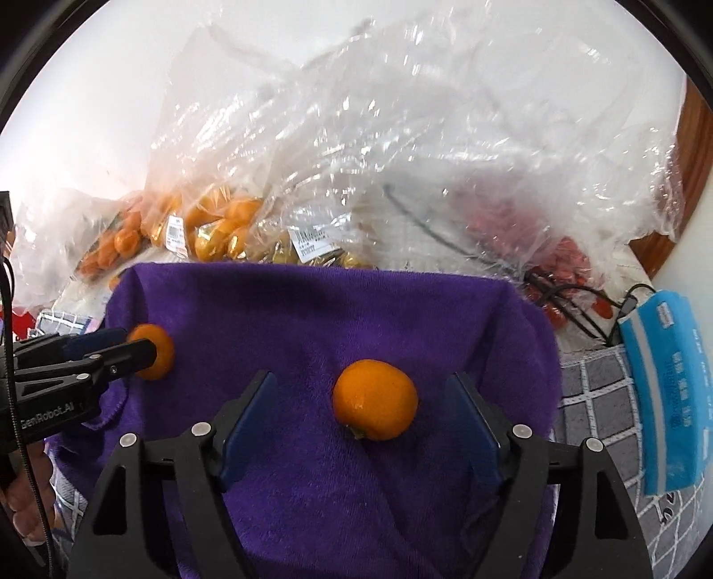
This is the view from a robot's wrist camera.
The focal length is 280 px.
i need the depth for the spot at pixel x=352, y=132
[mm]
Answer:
150 millimeters
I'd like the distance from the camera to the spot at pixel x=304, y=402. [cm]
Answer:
15.4 centimeters
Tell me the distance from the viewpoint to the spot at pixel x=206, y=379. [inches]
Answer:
6.5 inches
